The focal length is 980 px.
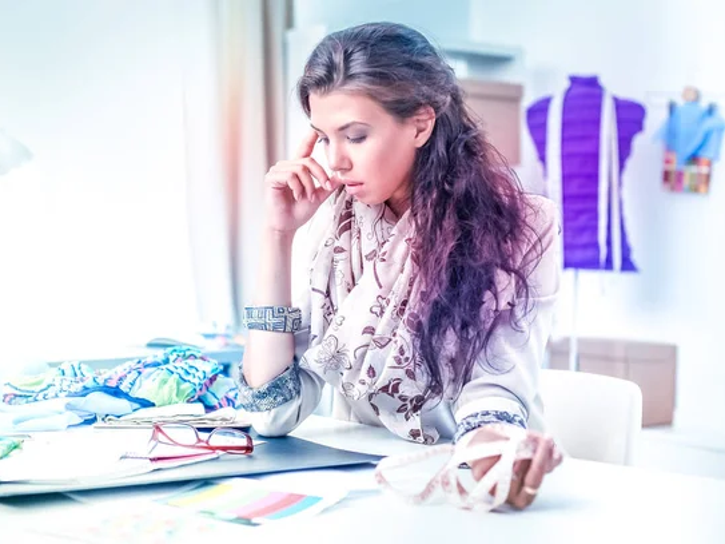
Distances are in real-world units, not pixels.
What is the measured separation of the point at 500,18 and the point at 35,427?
9.63ft

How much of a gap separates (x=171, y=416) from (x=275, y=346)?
0.19 metres

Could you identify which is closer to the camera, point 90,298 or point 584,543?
point 584,543

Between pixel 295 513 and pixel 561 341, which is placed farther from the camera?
pixel 561 341

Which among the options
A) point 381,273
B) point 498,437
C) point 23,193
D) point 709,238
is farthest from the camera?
point 709,238

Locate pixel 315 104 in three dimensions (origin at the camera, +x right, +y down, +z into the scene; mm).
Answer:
(-63, -225, 1329)

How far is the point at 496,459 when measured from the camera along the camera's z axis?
101 centimetres

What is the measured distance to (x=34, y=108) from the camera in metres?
2.61

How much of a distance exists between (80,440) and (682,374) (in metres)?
2.47

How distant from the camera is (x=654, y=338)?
3377 mm

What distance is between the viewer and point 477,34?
3.92m

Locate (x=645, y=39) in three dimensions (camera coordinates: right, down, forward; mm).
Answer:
(966, -793, 3367)

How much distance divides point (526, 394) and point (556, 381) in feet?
0.93

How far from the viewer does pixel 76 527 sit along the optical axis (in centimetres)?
90

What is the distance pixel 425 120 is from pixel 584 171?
1.93 metres

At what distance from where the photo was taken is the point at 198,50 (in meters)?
3.11

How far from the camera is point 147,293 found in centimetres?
292

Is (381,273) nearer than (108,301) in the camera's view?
Yes

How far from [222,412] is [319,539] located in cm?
69

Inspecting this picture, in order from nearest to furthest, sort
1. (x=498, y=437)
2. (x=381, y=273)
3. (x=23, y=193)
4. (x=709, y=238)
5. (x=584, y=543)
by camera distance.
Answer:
(x=584, y=543) → (x=498, y=437) → (x=381, y=273) → (x=23, y=193) → (x=709, y=238)

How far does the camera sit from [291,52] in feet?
11.0

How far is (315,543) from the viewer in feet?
2.87

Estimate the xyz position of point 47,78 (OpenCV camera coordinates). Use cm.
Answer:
(-85, -52, 264)
